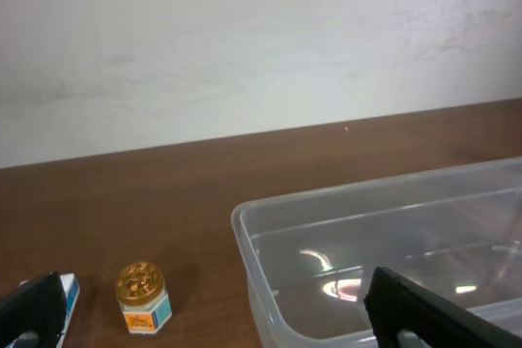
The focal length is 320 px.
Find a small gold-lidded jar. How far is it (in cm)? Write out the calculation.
Position in the image: (142, 295)
Edges: (120, 304), (166, 292)
Size in the image = √((166 − 120)² + (304 − 292)²) = 48 px
True size ≈ 3.7 cm
Depth = focal length × true size / size in the image = 320 × 3.7 / 48 = 24.7 cm
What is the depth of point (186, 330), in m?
0.270
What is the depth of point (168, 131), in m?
0.611
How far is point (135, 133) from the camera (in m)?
0.601
